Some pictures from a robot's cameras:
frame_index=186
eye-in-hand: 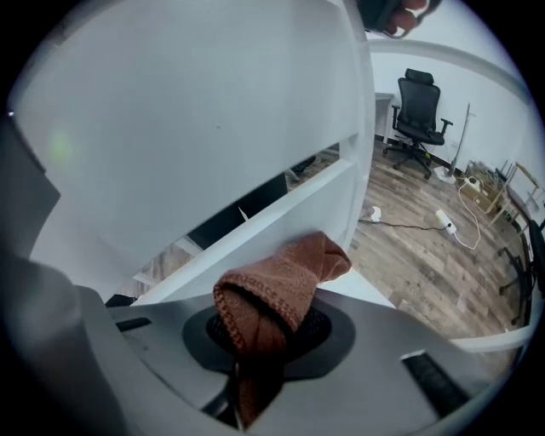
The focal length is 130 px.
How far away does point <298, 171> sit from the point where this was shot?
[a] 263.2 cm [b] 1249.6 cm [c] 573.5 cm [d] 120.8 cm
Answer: [d] 120.8 cm
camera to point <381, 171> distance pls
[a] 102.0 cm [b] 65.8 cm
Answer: [a] 102.0 cm
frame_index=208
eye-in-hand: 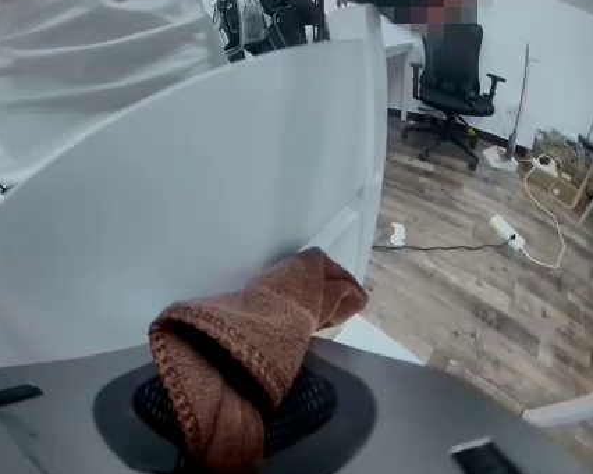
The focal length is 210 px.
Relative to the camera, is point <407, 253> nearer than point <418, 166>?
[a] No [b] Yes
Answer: [b] Yes
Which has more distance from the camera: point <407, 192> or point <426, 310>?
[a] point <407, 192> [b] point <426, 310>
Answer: [a] point <407, 192>
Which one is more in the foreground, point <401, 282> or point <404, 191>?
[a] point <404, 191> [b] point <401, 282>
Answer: [b] point <401, 282>
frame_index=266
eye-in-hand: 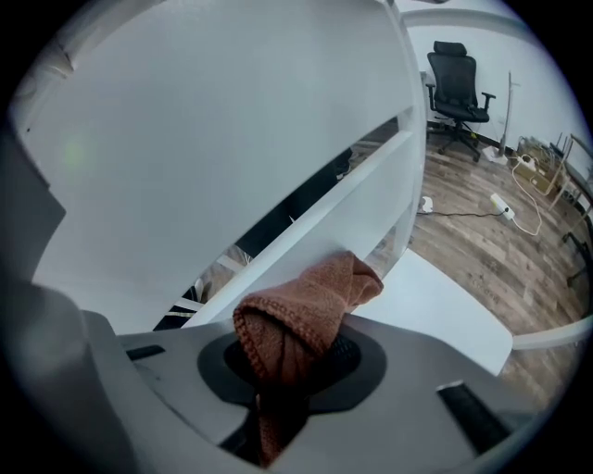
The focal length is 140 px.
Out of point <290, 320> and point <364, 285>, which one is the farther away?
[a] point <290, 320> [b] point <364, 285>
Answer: [b] point <364, 285>
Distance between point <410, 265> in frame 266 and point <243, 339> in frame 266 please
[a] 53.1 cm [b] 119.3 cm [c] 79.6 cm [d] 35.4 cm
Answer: [d] 35.4 cm
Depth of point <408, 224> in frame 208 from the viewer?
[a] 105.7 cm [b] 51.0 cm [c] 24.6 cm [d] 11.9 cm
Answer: [a] 105.7 cm
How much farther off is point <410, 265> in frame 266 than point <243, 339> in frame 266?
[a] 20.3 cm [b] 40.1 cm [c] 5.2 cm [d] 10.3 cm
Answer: [a] 20.3 cm
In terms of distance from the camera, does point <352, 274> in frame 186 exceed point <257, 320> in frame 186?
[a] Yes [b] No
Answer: [a] Yes
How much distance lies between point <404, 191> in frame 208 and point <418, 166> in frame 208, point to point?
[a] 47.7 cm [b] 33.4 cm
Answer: [b] 33.4 cm
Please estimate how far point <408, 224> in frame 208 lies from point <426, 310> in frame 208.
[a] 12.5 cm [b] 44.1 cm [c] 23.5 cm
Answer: [b] 44.1 cm
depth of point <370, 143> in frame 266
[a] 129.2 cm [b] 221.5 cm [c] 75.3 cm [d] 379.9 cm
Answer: [a] 129.2 cm
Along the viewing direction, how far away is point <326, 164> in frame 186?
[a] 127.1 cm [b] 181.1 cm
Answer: [a] 127.1 cm
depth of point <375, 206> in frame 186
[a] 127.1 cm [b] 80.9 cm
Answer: [b] 80.9 cm
